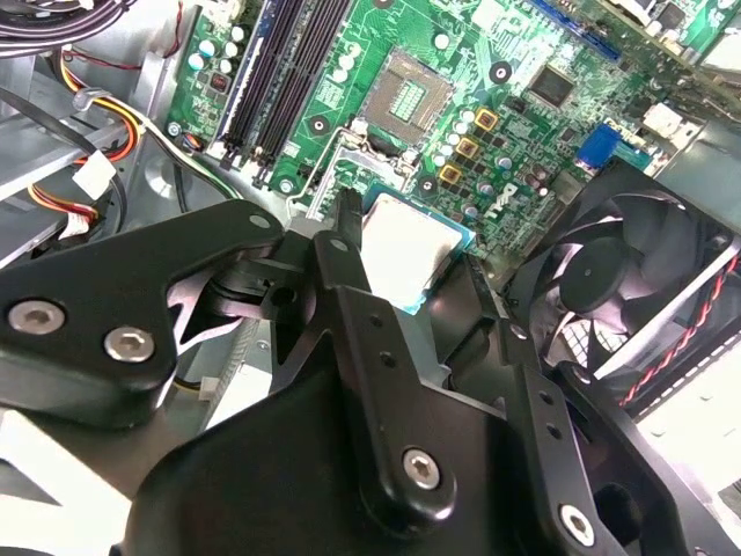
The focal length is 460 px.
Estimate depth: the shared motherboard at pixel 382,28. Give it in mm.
242 millimetres
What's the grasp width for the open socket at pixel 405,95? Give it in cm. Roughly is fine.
4 centimetres
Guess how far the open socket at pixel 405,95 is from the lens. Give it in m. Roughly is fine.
0.26 metres
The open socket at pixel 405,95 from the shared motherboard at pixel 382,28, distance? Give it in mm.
36 millimetres
